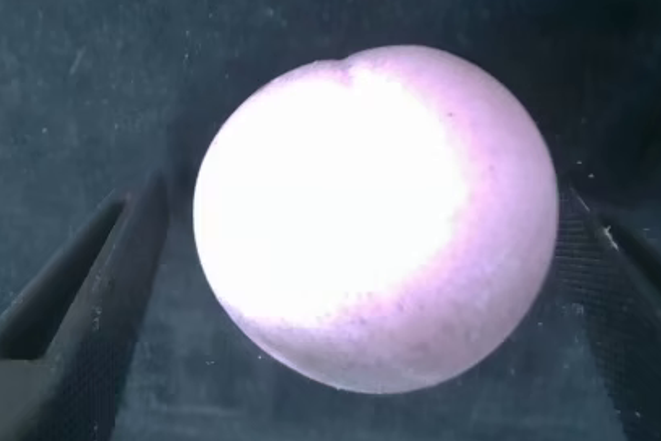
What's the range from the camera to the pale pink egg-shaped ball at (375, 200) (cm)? 7.9
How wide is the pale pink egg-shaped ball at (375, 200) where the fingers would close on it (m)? 0.063
